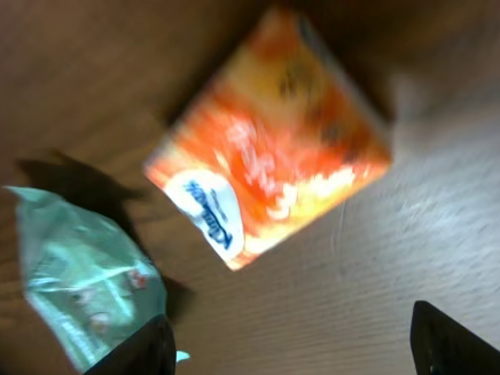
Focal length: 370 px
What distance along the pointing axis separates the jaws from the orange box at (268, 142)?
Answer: roughly 3.4 centimeters
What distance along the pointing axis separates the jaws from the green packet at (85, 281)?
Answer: roughly 5.6 centimeters
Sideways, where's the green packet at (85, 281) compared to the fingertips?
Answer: left 8.3 centimeters
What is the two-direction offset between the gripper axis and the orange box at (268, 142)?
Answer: left 0.4 centimeters, then up 4.2 centimeters
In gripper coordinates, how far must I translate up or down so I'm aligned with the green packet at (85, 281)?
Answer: down 2.3 centimeters
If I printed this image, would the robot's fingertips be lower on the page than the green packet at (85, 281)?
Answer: yes
